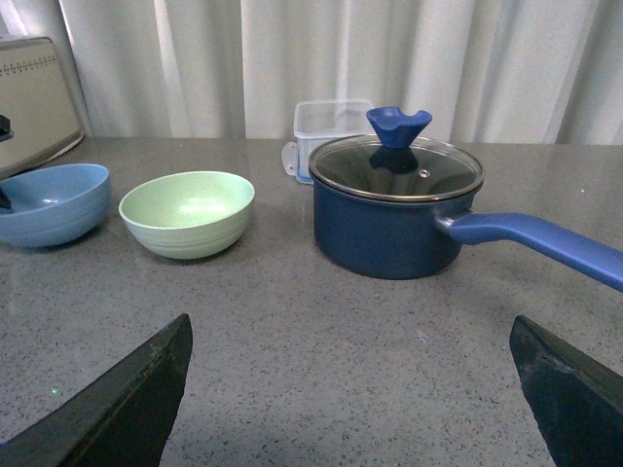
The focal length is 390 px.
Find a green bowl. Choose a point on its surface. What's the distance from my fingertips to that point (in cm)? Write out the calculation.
Where the fingertips would meet: at (342, 325), depth ≈ 10.0 cm
Green bowl: at (187, 215), depth ≈ 45.3 cm
Forward = object depth - fingertip depth = 45.3 - 10.0 = 35.3 cm
Right of the fingertips ≈ -15.3 cm
Down from the fingertips ≈ -4.9 cm
Total distance = √(forward² + right² + down²) = √(35.3² + (-15.3)² + (-4.9)²) = 38.8 cm
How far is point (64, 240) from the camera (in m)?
0.404
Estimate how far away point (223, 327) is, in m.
0.317
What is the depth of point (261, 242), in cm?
42.7
